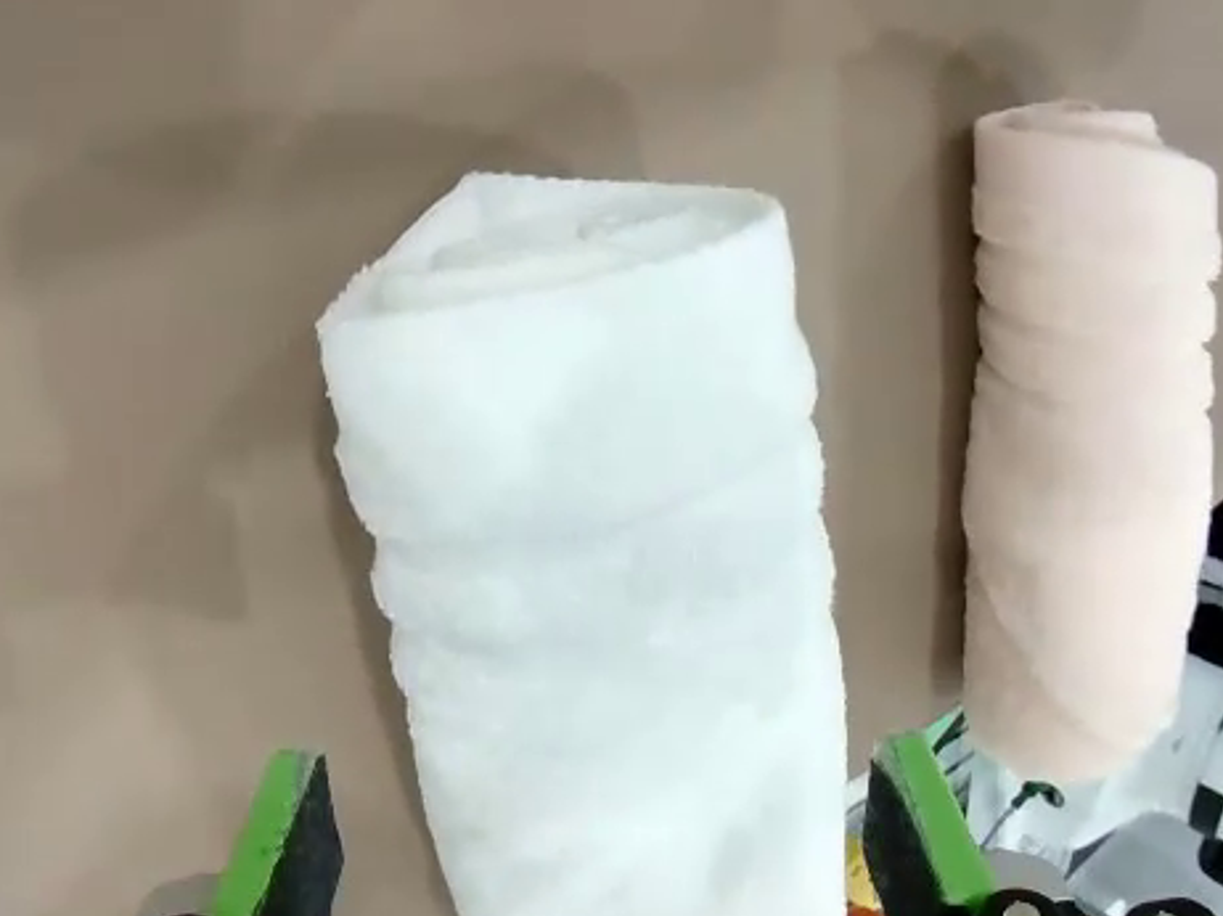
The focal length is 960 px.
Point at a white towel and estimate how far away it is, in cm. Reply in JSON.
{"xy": [602, 724], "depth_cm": 16.0}
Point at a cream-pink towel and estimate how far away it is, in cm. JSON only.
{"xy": [1091, 432], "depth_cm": 24.5}
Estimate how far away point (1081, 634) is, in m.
0.265
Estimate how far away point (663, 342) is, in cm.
14.1
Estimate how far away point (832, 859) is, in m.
0.202
